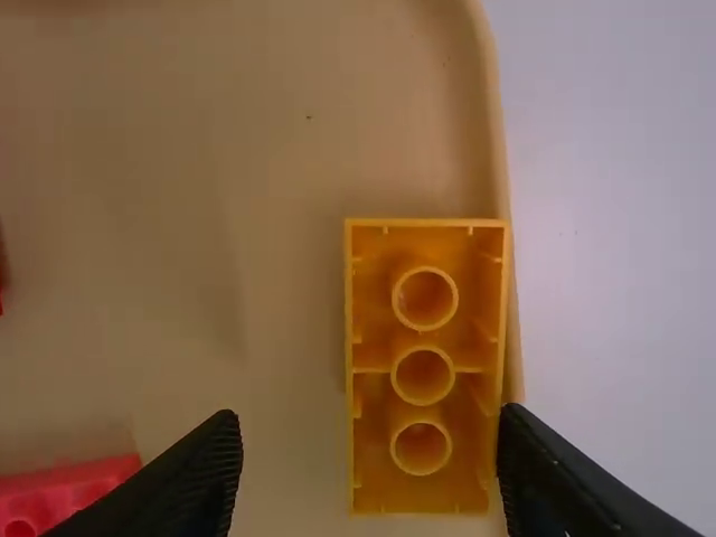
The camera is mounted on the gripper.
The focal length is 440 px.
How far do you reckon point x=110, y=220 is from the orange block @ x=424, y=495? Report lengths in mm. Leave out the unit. 98
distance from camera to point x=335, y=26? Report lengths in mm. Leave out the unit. 97
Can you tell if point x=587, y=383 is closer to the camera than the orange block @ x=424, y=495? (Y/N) N.
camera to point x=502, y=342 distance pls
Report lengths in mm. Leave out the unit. 88
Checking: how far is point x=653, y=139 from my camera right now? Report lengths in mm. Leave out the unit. 105
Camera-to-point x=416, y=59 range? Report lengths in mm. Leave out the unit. 99
